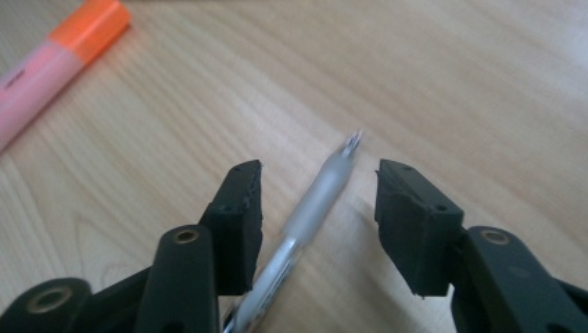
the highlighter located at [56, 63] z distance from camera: 6 inches
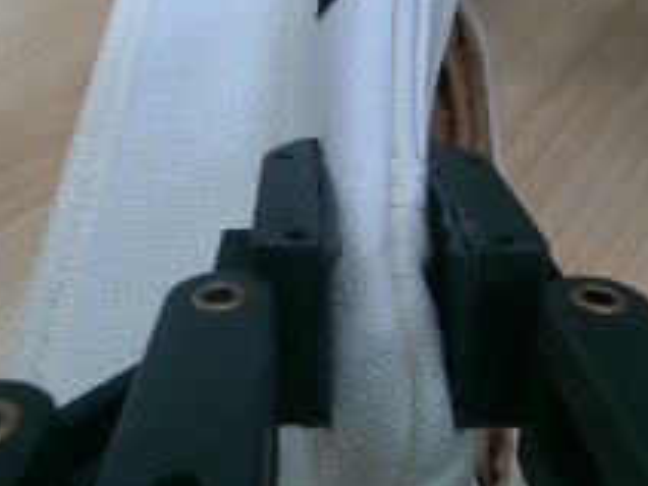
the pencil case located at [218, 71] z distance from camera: 8 inches
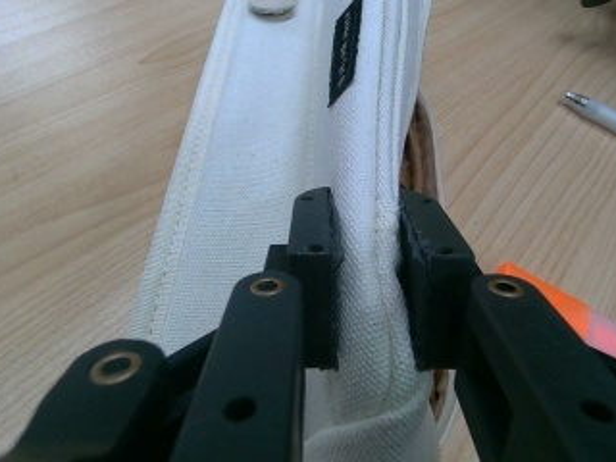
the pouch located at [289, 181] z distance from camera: 7 inches
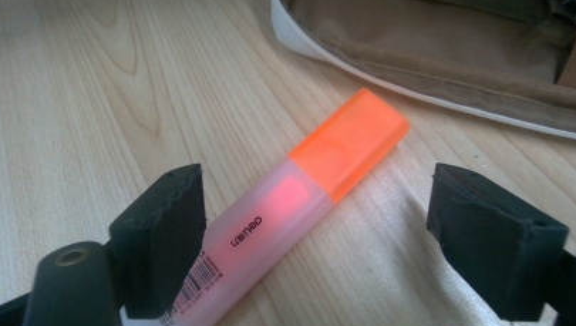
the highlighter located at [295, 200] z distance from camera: 4 inches
